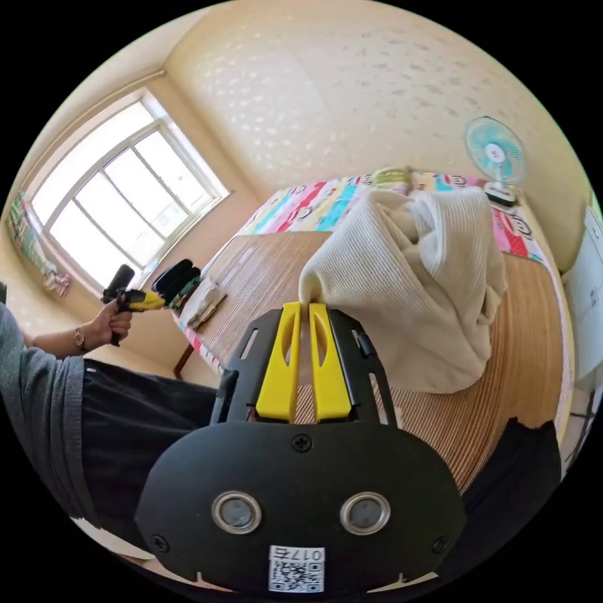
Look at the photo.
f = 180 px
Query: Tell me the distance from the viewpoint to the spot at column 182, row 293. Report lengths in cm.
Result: Close to 104.1 cm.
